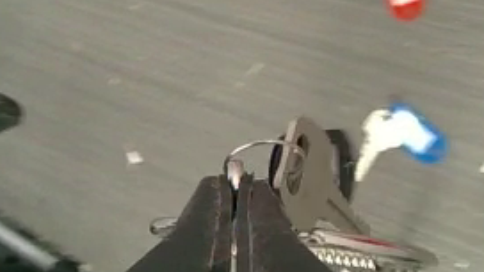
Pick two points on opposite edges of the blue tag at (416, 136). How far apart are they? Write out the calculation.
Physical span ≈ 4.2 cm
Edges: (392, 116), (443, 158)
Span in the image = √((443 − 392)² + (158 − 116)²) = 66 px
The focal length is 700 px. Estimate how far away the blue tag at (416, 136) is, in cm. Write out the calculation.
Distance = focal length × physical span / span in the image = 700 × 4.2 / 66 = 44.5 cm
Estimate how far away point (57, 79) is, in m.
0.622
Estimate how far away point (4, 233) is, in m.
0.616
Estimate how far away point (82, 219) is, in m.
0.586
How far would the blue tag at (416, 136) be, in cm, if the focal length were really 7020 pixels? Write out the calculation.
Distance = focal length × physical span / span in the image = 7020 × 4.2 / 66 = 446.7 cm
